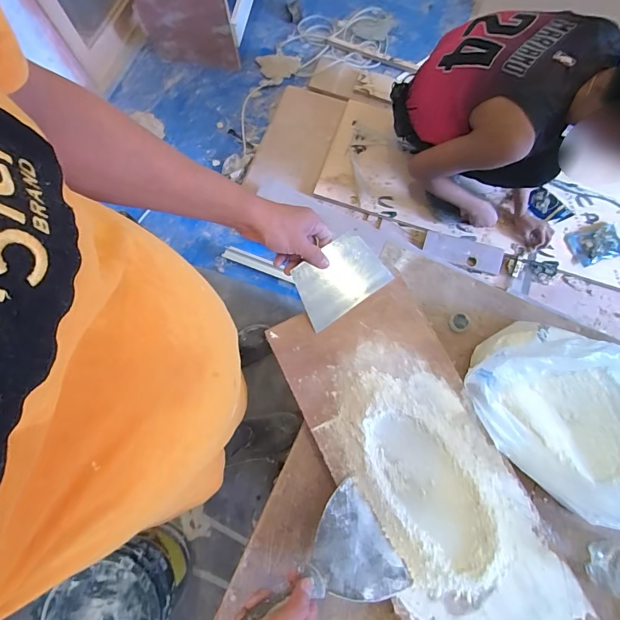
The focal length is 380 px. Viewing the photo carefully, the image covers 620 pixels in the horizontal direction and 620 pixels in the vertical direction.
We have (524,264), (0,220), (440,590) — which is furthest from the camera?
(524,264)

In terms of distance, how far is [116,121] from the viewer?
382mm

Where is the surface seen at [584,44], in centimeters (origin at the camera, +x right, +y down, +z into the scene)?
(62.2, -60.2, 87.3)

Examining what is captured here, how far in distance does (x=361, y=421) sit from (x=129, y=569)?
89.5cm

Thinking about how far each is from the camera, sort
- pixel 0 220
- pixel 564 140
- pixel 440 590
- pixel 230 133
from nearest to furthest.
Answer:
1. pixel 0 220
2. pixel 440 590
3. pixel 564 140
4. pixel 230 133

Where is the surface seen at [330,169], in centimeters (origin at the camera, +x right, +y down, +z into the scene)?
(8.4, -58.9, 160.9)

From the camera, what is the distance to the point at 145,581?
1007mm

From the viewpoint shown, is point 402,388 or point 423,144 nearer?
point 402,388

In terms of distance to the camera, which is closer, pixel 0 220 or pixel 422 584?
pixel 0 220

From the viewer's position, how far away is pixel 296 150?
170.4 centimetres

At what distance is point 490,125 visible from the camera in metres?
0.984

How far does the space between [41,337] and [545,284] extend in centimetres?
167.3

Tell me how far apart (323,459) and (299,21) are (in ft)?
6.911

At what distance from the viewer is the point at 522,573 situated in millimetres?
514

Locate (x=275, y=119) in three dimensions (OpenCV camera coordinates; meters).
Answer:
(-0.159, -0.869, 1.752)

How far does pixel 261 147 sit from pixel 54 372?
171.5cm

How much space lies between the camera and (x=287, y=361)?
589mm

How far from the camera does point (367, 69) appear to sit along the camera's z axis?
1.818 m

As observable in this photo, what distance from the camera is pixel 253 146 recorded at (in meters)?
1.719

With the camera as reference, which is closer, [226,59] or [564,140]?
[564,140]

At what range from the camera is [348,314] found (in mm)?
604

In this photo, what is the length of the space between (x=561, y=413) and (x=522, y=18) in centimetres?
99.1

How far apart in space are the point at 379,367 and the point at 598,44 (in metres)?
0.902
